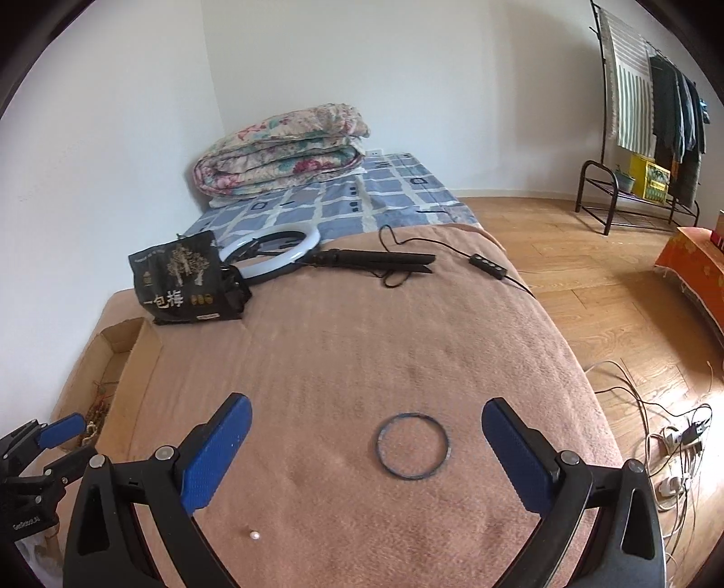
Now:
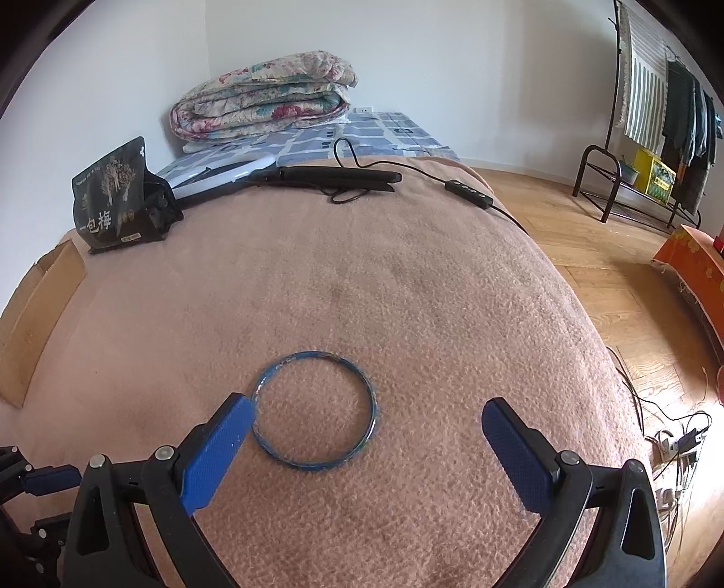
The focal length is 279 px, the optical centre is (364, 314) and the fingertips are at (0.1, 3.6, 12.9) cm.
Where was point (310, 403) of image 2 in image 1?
[413, 443]
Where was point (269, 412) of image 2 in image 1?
[389, 452]
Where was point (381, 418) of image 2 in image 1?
[453, 446]
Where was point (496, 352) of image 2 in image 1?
[512, 400]
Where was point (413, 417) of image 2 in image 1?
[469, 443]
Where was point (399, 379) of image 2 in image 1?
[459, 423]
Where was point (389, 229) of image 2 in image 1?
[436, 313]
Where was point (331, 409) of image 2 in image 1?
[425, 445]
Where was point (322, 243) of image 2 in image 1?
[391, 329]
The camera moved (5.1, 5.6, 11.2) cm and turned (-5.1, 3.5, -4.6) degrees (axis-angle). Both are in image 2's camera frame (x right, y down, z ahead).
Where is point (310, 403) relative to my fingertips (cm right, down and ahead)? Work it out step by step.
Match in image 1: (413, 443)
Lens distortion: too large to triangulate
Depth by eye ~ 14.4 cm
Right of the camera ~ -2.9 cm
Down from the camera ~ 4.8 cm
Offset = (right, down, depth) - fingertips = (-2.9, 4.8, 14.4) - (0.1, 3.6, 12.9) = (-3.0, 1.2, 1.5) cm
Between the fingers? maybe
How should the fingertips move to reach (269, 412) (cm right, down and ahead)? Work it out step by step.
Match in image 1: (389, 452)
Lens distortion: too large to triangulate
Depth by eye ~ 14.0 cm
Right of the camera ~ -5.2 cm
Down from the camera ~ 5.4 cm
Offset = (right, down, depth) - fingertips = (-5.2, 5.4, 14.0) - (0.1, 3.6, 12.9) = (-5.3, 1.8, 1.1) cm
Between the fingers? no
